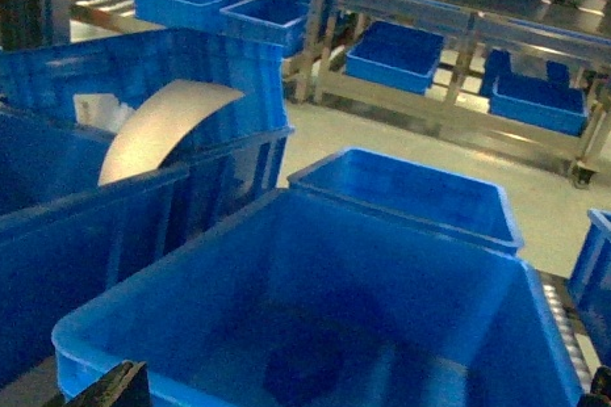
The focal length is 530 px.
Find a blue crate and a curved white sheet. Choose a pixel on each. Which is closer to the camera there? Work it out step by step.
Blue crate: pixel (326, 353), depth ≈ 54.4 cm
Curved white sheet: pixel (162, 129), depth ≈ 63.4 cm
Compare the depths: 54.4 < 63.4
Answer: blue crate
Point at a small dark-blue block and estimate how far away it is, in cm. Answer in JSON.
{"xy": [301, 374], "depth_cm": 50.9}
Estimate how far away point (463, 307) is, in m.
0.646
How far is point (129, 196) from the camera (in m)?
0.547
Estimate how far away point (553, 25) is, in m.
0.844
